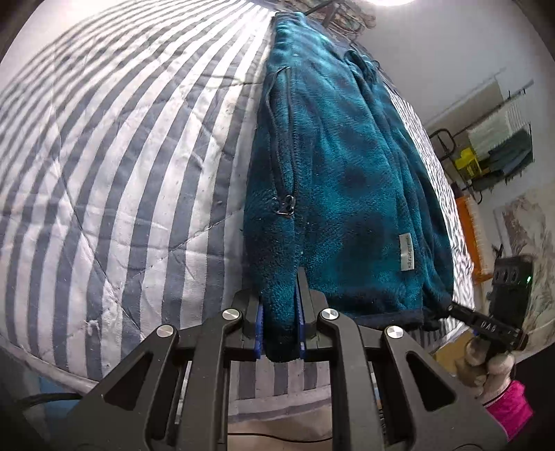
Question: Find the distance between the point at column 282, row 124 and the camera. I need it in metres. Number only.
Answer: 0.128

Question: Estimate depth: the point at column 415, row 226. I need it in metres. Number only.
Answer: 0.194

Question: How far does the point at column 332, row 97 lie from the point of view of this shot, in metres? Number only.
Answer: 0.194

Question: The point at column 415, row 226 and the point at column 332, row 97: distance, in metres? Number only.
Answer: 0.164

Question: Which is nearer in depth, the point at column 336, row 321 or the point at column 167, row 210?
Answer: point at column 336, row 321

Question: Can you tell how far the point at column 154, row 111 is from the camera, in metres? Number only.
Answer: 0.134

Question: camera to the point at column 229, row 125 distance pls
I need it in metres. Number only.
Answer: 0.162

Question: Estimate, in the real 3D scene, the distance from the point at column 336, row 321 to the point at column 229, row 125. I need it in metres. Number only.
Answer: 0.160

